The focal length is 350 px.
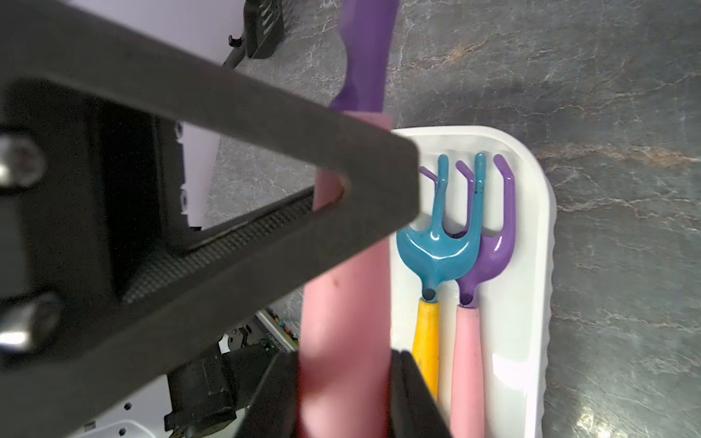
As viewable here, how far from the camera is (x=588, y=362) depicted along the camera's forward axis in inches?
10.03

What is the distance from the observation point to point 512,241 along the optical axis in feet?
0.902

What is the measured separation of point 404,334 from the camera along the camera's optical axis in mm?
343

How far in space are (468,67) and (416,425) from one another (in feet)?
0.966

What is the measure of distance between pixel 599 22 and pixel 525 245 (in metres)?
0.155

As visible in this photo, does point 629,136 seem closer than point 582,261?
Yes

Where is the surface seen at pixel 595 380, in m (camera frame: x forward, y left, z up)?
(0.253, -0.160, -0.097)

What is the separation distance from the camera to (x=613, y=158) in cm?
24.0

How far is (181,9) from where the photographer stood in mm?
510

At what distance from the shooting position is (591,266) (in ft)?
0.822

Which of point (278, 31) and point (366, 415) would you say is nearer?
point (366, 415)

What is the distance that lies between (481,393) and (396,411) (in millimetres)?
239

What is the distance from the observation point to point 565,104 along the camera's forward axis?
25.5cm

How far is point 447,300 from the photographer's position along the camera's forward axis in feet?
1.025

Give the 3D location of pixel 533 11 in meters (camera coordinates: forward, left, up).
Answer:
(0.267, -0.142, 0.152)

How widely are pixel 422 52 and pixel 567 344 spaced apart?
0.832 feet

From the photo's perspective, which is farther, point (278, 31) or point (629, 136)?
point (278, 31)
